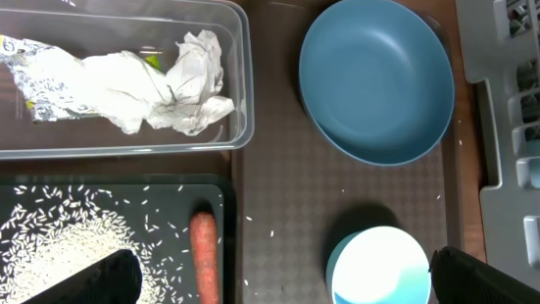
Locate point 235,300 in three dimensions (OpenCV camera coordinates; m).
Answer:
(-0.037, 0.161, 0.346)

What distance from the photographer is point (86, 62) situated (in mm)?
312

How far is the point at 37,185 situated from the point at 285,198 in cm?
25.3

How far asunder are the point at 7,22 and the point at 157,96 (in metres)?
0.135

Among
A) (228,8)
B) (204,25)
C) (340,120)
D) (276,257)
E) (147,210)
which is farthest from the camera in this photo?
(340,120)

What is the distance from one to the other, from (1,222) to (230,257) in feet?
0.724

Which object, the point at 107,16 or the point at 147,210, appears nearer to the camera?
the point at 107,16

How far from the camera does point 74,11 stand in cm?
28.0

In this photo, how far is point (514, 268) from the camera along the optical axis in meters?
0.390

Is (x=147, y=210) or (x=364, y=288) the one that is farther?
(x=364, y=288)

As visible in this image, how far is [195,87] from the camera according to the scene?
0.321m

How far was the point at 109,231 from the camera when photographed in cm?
32.7

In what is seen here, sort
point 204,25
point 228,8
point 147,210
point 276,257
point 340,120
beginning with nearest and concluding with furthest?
point 228,8
point 204,25
point 147,210
point 276,257
point 340,120

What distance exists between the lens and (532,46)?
364 mm

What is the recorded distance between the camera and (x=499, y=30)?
0.404 meters

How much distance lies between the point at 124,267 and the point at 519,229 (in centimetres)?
46.2

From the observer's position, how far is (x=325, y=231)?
381mm

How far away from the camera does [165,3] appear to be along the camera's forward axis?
278mm

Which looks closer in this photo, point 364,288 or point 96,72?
point 96,72

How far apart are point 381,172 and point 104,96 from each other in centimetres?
32.9

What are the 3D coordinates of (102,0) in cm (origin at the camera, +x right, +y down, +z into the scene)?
(-13.9, -12.6, 26.9)

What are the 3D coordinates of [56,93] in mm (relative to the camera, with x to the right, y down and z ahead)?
(-204, -56, 309)

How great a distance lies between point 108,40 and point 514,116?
48.5cm
